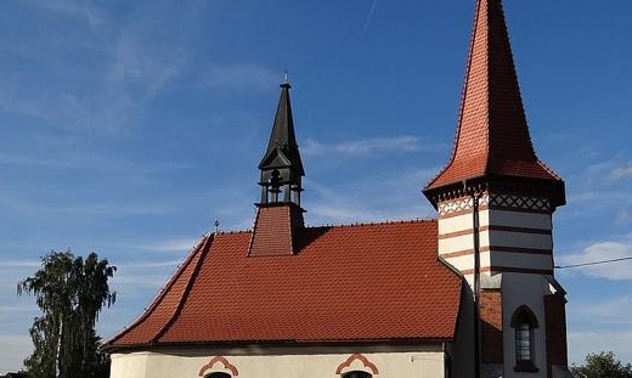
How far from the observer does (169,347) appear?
23.8 m

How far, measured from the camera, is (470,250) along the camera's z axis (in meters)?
22.8

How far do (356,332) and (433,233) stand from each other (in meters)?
5.20

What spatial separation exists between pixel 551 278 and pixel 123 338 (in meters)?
15.0

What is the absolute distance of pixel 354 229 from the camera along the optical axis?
1052 inches

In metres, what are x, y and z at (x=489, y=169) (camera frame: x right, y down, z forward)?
(5.87, -0.66, 22.87)

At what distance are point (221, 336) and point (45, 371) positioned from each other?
3109cm

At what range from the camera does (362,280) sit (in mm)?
24198

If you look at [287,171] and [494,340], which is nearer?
[494,340]

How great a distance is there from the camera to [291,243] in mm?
26679

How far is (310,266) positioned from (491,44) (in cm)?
1080

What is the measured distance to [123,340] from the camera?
24417 millimetres

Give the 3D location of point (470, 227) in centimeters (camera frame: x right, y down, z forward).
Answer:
(529, 132, 2299)

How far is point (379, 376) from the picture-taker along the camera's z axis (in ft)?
69.9

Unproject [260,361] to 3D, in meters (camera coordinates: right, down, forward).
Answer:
(-1.83, 5.75, 22.79)

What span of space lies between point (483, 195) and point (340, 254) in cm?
595

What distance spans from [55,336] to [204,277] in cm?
2759

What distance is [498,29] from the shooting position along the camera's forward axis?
26.1m

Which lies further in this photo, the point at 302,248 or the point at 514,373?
the point at 302,248

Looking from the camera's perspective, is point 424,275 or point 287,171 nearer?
point 424,275

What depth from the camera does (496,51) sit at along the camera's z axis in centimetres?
2561
